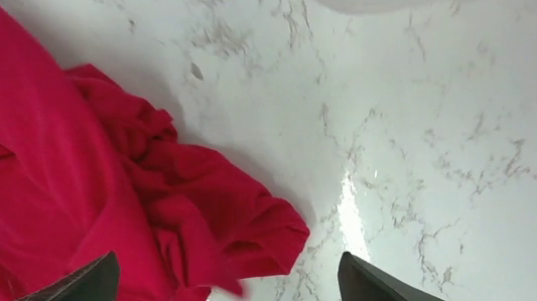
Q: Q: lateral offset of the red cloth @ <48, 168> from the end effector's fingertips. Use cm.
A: left by 11.8 cm
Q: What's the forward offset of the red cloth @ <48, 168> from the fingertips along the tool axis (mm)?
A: 109 mm
